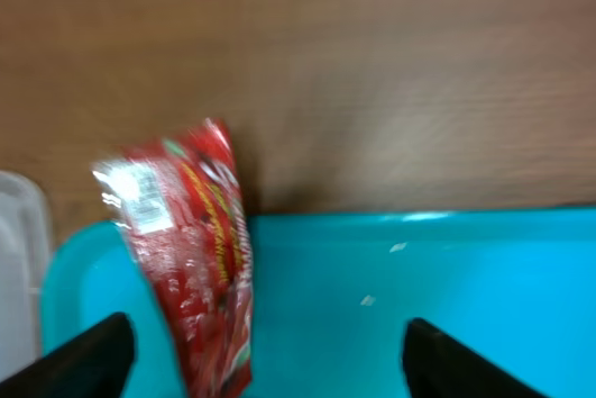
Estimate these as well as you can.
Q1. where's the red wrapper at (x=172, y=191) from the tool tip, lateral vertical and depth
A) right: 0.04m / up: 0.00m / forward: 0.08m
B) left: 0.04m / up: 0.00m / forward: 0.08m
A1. B

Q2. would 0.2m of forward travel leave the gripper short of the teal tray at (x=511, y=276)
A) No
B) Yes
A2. A

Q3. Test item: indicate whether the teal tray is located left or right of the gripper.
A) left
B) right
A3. B

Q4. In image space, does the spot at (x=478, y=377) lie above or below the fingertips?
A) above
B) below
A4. B

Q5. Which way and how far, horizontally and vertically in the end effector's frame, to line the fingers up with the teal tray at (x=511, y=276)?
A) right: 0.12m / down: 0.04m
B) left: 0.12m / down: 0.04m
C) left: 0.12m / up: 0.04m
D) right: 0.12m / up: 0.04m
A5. A

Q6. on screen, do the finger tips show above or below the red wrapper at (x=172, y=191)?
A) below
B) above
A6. A

